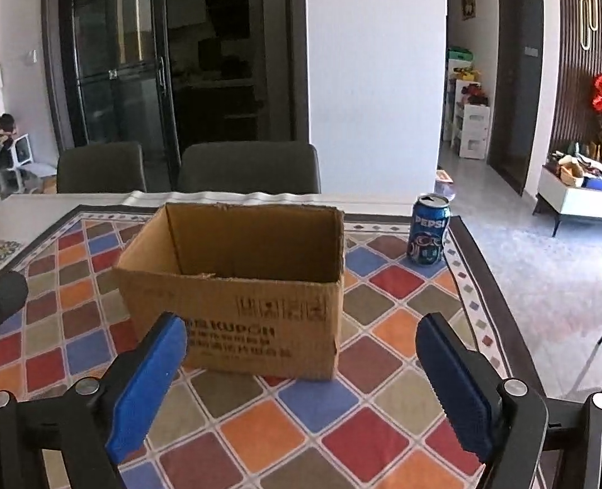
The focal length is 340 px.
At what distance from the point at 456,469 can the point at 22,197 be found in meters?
1.358

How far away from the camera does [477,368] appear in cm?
8.3

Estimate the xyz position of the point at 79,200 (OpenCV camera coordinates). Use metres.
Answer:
(-0.646, -0.117, 0.847)

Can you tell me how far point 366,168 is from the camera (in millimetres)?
1538

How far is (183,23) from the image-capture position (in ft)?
7.919

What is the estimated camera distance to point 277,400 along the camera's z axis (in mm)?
354

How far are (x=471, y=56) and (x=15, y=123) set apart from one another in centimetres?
450.1

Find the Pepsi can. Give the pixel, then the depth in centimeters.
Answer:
(430, 229), 51.3 centimeters

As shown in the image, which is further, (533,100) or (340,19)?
(533,100)

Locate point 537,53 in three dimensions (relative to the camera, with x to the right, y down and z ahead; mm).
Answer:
(2062, -1609, 2113)

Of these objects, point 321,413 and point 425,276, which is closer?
point 321,413

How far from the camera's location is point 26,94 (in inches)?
59.01

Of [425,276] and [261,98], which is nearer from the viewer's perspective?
[425,276]

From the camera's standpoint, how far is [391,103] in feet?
4.478

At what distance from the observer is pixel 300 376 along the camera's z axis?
0.369 meters

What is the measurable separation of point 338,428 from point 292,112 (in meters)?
1.396

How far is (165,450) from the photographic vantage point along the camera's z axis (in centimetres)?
29.1

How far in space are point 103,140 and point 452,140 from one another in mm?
3419
